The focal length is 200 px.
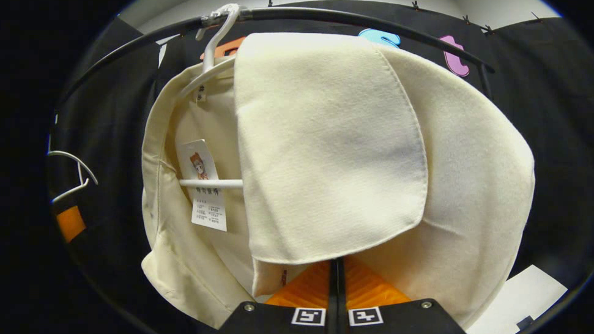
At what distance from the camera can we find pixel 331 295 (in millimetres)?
79

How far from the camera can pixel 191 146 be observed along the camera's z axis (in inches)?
6.04

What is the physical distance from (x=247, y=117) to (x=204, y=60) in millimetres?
97

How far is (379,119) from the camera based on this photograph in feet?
0.249

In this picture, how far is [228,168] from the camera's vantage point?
5.90 inches

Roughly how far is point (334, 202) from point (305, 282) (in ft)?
0.206

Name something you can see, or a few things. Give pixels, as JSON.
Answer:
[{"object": "white sheet", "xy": [522, 303]}, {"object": "shirt", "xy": [467, 186]}]

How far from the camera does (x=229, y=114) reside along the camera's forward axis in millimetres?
137

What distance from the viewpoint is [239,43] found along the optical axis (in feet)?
2.512

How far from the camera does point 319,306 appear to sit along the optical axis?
0.072 metres

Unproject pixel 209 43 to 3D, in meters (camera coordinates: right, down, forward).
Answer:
(-0.079, -0.113, 0.118)

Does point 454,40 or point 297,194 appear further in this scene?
point 454,40

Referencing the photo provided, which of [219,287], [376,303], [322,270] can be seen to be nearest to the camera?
[376,303]

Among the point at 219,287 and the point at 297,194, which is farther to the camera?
the point at 219,287

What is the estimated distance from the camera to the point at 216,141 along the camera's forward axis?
0.150 metres

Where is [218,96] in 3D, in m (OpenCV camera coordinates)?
(-0.065, -0.062, 0.138)

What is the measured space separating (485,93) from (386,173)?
0.363 metres

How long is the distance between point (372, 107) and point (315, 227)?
62mm
